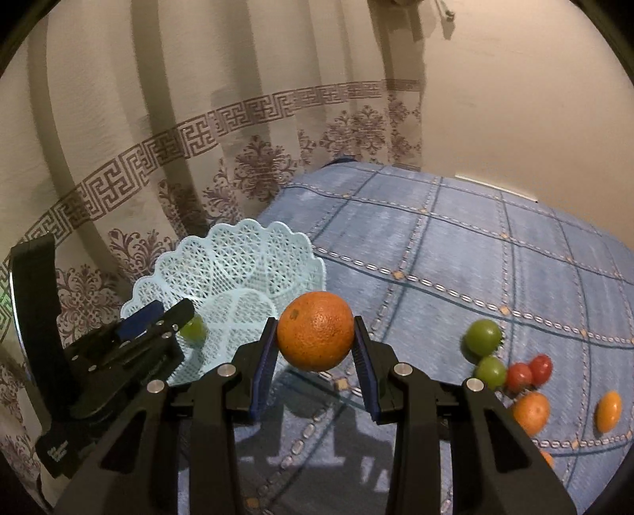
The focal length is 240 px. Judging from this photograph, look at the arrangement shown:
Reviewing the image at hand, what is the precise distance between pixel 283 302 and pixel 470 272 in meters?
0.21

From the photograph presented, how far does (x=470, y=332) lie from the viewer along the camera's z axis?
17.2 centimetres

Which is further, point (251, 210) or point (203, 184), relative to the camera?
point (251, 210)

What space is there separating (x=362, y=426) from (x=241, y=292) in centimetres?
18.8

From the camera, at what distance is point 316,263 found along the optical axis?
211 millimetres

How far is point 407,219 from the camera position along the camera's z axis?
1.030ft

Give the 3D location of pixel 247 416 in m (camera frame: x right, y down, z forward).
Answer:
(-0.020, 0.046, 0.060)

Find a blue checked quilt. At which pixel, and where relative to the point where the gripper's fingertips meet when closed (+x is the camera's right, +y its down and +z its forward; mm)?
(456, 258), offset (166, -41, 125)

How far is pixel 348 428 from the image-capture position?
0.498 feet

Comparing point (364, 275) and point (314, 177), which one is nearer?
point (364, 275)

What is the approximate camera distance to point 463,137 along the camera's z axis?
782 millimetres

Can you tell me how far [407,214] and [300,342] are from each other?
28.0cm

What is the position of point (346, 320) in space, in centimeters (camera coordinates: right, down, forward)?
(1.4, 2.6, 10.4)

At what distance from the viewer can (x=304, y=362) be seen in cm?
9.9

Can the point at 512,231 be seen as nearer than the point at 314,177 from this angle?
Yes

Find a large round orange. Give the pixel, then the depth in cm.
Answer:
[315,331], 9.9 cm

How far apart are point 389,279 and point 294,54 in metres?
0.47

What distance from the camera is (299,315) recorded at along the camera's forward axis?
0.10 metres

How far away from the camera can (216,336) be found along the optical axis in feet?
0.74
